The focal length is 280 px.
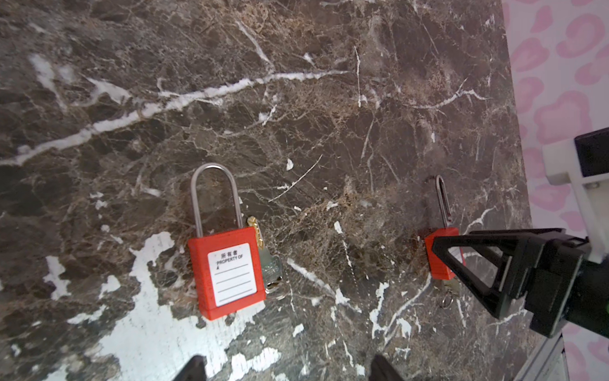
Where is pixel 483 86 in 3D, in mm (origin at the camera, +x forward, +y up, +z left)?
(457, 147, -271)

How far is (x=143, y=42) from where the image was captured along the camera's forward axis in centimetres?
16.7

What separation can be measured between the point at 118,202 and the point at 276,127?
119mm

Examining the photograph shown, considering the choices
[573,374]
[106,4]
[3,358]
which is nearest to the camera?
[3,358]

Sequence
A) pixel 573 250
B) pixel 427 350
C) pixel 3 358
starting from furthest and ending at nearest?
pixel 427 350
pixel 573 250
pixel 3 358

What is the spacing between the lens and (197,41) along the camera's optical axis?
0.188 m

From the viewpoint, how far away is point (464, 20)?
1.444ft

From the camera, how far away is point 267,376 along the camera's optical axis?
18.8cm

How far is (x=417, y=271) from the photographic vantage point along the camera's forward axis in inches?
12.21

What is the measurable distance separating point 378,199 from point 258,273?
15.4 centimetres

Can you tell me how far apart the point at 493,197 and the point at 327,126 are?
0.337 meters

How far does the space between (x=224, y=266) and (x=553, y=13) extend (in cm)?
70.3

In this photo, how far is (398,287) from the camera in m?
0.288

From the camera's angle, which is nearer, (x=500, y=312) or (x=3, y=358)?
(x=3, y=358)

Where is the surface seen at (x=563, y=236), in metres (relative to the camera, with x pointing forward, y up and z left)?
(0.244, -0.037, -0.214)

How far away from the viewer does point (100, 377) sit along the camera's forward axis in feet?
0.434

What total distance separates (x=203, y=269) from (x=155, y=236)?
3.5cm

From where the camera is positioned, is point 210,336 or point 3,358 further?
point 210,336

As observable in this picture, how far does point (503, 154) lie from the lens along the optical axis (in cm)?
48.1

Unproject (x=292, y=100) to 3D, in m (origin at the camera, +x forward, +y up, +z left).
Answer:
(0.231, 0.067, 0.011)

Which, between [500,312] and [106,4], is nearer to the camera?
[106,4]

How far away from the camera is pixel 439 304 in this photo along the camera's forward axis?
1.080ft

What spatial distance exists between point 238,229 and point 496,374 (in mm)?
452
